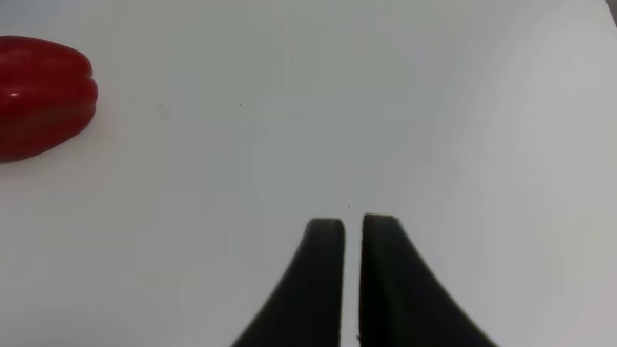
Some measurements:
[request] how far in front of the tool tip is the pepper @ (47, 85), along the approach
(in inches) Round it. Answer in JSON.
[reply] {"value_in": 11}
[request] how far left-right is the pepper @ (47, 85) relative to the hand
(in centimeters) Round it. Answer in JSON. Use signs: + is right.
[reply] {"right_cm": -18}
